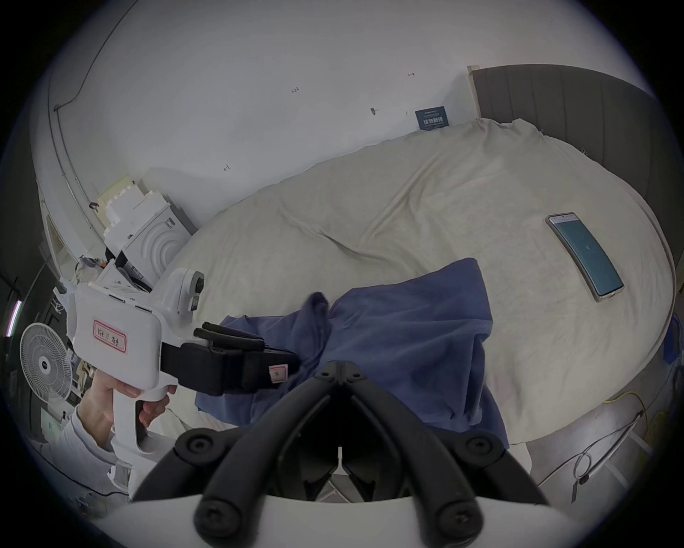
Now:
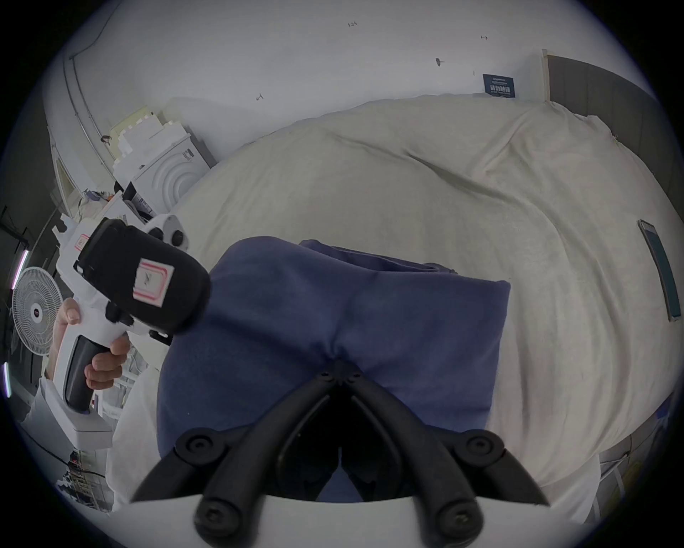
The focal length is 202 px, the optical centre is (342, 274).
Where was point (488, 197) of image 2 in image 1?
[368, 259]
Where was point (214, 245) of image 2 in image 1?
[203, 313]
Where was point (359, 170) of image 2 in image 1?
[292, 250]
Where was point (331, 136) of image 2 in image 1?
[280, 213]
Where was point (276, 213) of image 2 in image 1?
[241, 289]
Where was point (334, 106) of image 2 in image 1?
[290, 170]
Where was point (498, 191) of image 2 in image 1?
[375, 252]
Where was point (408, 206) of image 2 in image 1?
[315, 278]
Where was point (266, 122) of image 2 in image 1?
[235, 190]
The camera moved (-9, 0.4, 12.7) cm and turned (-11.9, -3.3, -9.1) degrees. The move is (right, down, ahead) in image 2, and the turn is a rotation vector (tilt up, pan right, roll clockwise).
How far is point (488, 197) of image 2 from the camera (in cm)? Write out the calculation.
Same point in image 1: (368, 259)
Lens distortion: too large to triangulate
Depth ≈ 16.9 cm
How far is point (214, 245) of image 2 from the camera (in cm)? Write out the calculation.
Same point in image 1: (203, 313)
Lens distortion: too large to triangulate
Depth ≈ 29.7 cm
